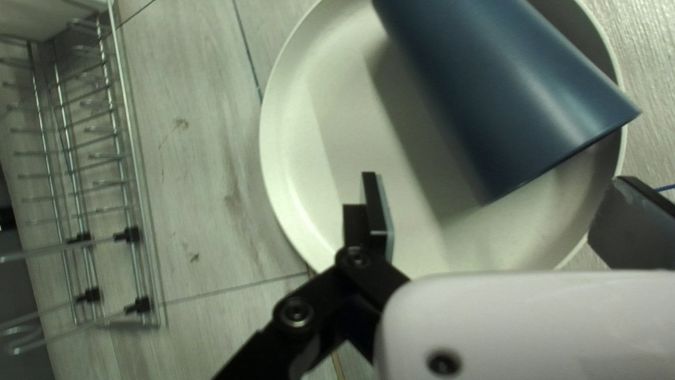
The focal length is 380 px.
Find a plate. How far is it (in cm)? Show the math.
Position in the image: (348, 123)
Endpoints: (264, 96), (573, 252)
Span in pixels = sqrt((573 - 264)^2 + (252 - 96)^2) = 346 px
Real span: about 25.7 cm
Distance = focal length * real span / span in pixels = 380 * 25.7 / 346 = 28.2 cm
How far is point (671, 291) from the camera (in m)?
0.08
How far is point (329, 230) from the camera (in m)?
0.32
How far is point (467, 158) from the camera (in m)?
0.20
